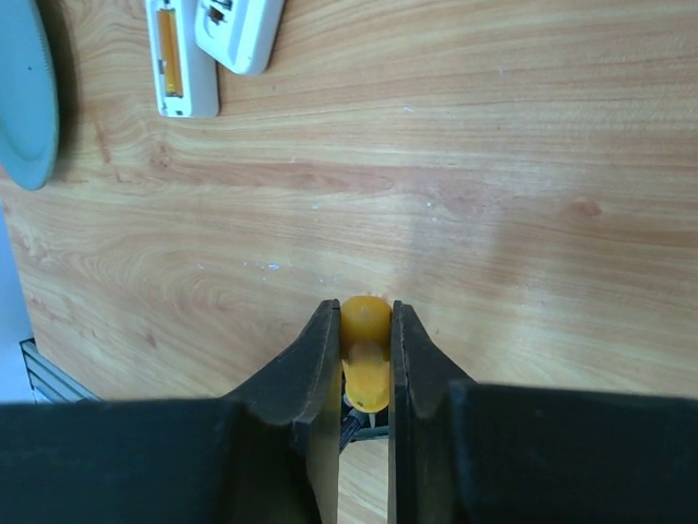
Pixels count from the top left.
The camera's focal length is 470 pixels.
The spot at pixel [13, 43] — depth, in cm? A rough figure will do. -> approx. 43 cm
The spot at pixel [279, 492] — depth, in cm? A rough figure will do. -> approx. 6 cm
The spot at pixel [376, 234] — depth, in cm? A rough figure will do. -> approx. 22 cm
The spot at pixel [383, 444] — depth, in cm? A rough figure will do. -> approx. 26 cm
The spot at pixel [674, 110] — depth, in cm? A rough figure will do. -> approx. 14 cm
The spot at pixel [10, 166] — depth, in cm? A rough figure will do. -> approx. 48 cm
